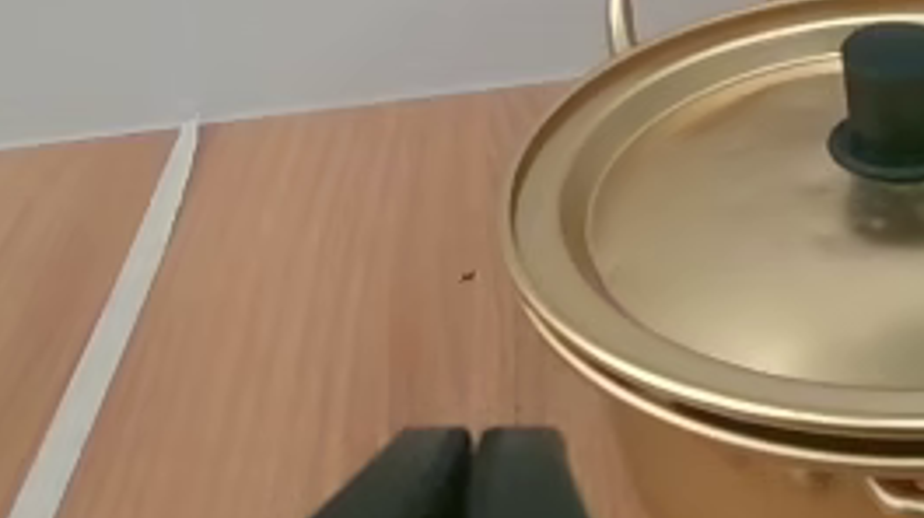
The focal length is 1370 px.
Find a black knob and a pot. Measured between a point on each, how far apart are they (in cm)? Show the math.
Black knob: at (897, 134), depth ~ 27.3 cm
Pot: at (922, 274), depth ~ 25.5 cm
Gap in the image plane ~ 2.6 cm
Depth gap = 27.3 - 25.5 = 1.8 cm
Straight-line distance = sqrt(gap in the image plane**2 + depth gap**2) = sqrt(2.6**2 + 1.8**2) = 3.2 cm
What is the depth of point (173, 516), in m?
0.329
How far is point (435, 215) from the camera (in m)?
0.434
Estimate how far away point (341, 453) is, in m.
0.342
